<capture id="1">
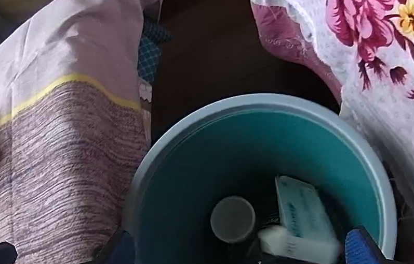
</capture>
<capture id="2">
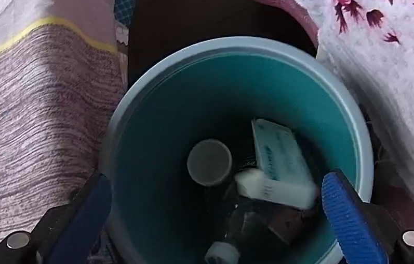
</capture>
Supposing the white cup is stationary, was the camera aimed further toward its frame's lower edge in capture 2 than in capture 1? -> yes
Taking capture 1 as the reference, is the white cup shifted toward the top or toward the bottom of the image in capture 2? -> toward the top
